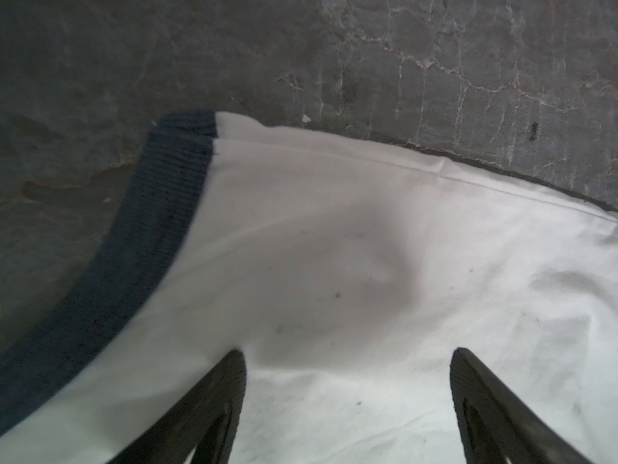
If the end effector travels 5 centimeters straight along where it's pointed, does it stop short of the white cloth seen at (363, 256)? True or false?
False
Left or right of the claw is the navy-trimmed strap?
Left
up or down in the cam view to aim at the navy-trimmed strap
Up
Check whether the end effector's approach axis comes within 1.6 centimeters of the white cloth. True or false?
False
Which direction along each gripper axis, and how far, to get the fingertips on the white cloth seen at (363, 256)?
0.6 centimeters right, 3.1 centimeters up, 2.5 centimeters forward
